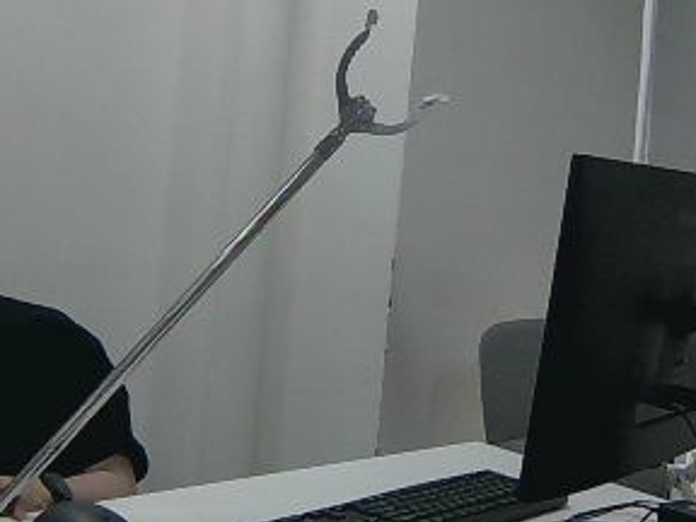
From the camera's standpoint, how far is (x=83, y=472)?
5.376ft

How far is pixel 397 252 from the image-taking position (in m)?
2.462

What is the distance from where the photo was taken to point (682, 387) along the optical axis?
120.9 centimetres

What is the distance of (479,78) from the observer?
260.5 cm

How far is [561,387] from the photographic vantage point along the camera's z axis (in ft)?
3.316

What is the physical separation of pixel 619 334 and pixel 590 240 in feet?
0.408

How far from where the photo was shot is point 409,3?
2.494 meters

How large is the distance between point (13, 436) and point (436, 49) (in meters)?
1.328

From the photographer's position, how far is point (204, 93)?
278.9cm

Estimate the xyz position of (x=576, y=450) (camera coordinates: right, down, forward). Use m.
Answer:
(0.214, 0.178, 1.048)

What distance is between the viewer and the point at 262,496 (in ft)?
4.650

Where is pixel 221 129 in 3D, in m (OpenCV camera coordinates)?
(-0.314, -0.329, 2.824)

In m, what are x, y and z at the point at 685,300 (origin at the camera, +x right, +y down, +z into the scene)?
(0.365, 0.044, 1.193)

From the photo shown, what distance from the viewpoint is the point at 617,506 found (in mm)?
1439
